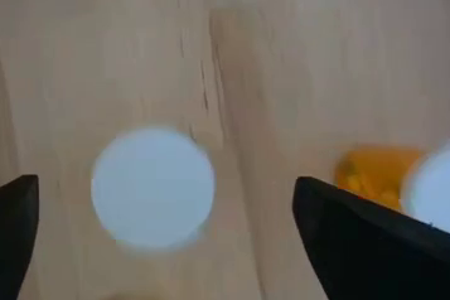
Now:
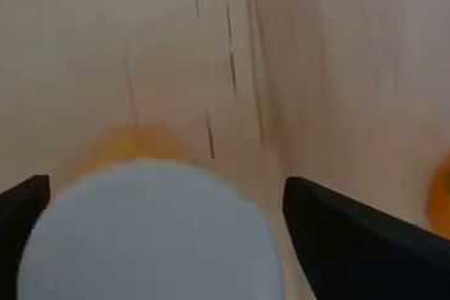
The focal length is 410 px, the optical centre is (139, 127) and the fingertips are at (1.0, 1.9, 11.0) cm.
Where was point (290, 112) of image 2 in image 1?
[242, 124]
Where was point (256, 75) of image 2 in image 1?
[220, 104]
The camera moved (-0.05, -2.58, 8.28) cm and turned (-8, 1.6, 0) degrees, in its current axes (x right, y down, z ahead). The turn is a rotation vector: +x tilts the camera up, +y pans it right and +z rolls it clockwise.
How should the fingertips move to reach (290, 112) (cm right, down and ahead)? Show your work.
Match in image 1: (242, 124)
Lens distortion: small
Corrected for the turn = (242, 124) rotated by (8, -1.6, 0) degrees = (231, 67)
Shift in x = 231 - 290 = -59 px
Pixels from centre = 231 - 139 = 92 px
Depth = (focal length * move right - pixels from centre * move ahead) / shift = (410 * (-0.05) - 92 * 8.28) / (-59) = (-20.5 - 761.76) / (-59) = -782.26 / (-59) = 13.3 cm
Right of the camera = (x - centre x) * depth / focal length = (290 - 139) * 13.3 / 410 = 4.9 cm
Down from the camera = (y - centre y) * depth / focal length = (112 - 127) * 13.3 / 410 = -0.5 cm
Offset = (right, down, depth) - fingertips = (4.9, -0.5, 13.3) - (1.0, 1.9, 11.0) = (3.9, -2.4, 2.3) cm
Is that point where the fingertips would close? no
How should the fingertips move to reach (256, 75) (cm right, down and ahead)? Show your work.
Match in image 1: (220, 104)
Lens distortion: small
Corrected for the turn = (220, 104) rotated by (8, -1.6, 0) degrees = (209, 46)
Shift in x = 209 - 256 = -47 px
Pixels from centre = 209 - 139 = 70 px
Depth = (focal length * move right - pixels from centre * move ahead) / shift = (410 * (-0.05) - 70 * 8.28) / (-47) = (-20.5 - 579.6) / (-47) = -600.1 / (-47) = 12.8 cm
Right of the camera = (x - centre x) * depth / focal length = (256 - 139) * 12.8 / 410 = 3.7 cm
Down from the camera = (y - centre y) * depth / focal length = (75 - 127) * 12.8 / 410 = -1.6 cm
Offset = (right, down, depth) - fingertips = (3.7, -1.6, 12.8) - (1.0, 1.9, 11.0) = (2.7, -3.5, 1.8) cm
Is that point where the fingertips would close? no
